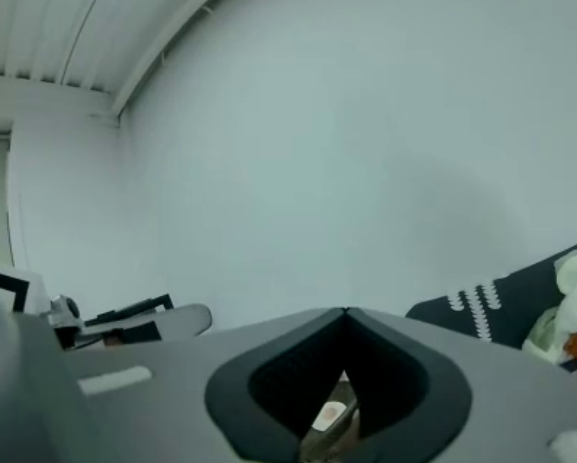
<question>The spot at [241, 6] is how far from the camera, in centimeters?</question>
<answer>Roughly 94.4cm from the viewpoint.</answer>
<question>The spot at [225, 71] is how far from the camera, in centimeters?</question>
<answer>Roughly 106.1cm from the viewpoint.</answer>
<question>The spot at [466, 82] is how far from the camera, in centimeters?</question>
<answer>Roughly 47.3cm from the viewpoint.</answer>
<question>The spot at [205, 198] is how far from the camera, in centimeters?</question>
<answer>Roughly 128.1cm from the viewpoint.</answer>
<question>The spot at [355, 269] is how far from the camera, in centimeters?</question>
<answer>Roughly 83.8cm from the viewpoint.</answer>
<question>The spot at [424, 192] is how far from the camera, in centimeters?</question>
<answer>Roughly 64.0cm from the viewpoint.</answer>
